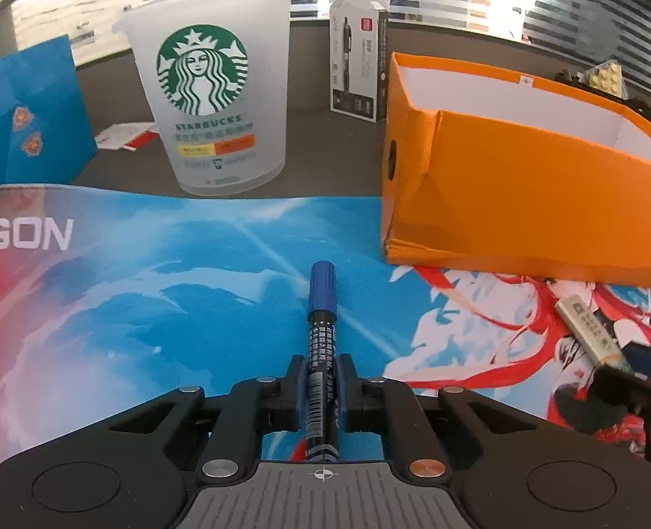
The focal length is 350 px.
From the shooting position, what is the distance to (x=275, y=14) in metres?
0.214

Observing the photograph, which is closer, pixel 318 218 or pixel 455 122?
pixel 455 122

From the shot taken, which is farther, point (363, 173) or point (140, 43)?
point (363, 173)

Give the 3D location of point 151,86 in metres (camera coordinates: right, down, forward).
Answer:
(-0.135, -0.140, 0.227)

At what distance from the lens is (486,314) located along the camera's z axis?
0.193m

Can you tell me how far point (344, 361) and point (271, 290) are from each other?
0.305 feet

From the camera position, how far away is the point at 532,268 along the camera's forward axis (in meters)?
0.204

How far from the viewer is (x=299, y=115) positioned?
44.8 centimetres

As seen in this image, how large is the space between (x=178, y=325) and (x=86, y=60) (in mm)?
553

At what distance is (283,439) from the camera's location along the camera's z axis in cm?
14.3

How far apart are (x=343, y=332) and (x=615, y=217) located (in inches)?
7.19

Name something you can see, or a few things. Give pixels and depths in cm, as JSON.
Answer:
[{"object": "blue cap", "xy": [323, 288], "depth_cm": 18.9}]

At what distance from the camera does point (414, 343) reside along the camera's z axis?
180mm

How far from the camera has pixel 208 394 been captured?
0.525 ft

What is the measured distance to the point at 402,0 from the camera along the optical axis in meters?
0.364

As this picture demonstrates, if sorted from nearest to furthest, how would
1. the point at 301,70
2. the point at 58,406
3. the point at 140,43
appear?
the point at 58,406
the point at 140,43
the point at 301,70

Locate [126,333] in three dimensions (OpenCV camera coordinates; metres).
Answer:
(-0.120, 0.040, 0.186)
